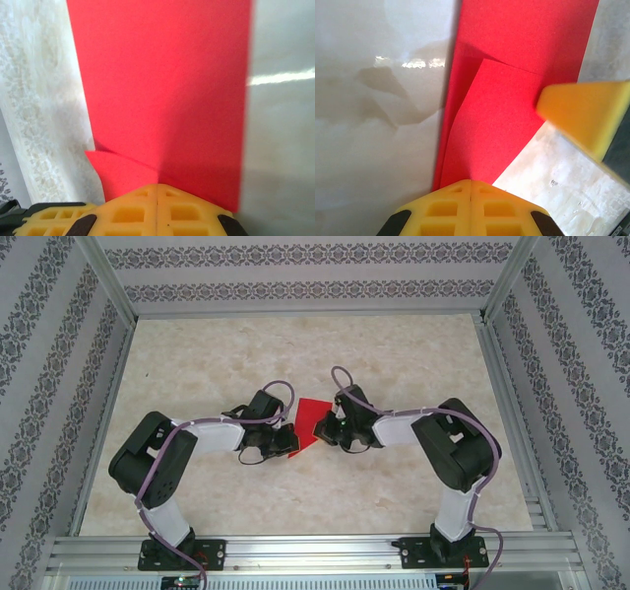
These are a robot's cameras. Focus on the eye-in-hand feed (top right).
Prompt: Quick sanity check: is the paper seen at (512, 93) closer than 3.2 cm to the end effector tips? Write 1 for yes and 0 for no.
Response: 0

